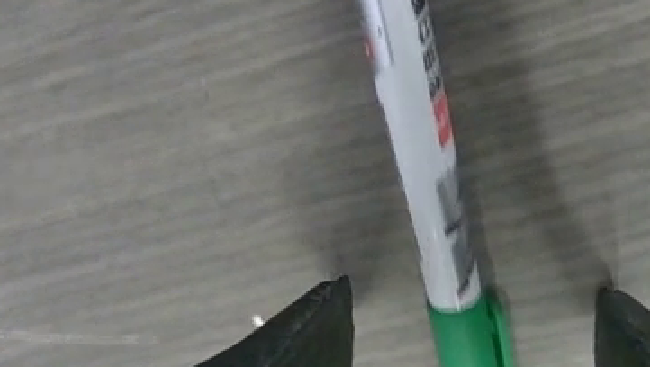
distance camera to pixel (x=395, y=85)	118 mm
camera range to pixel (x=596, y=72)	121 mm
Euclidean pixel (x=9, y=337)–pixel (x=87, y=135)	56 mm
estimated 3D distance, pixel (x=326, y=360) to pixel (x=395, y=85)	47 mm
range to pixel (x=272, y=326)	123 mm
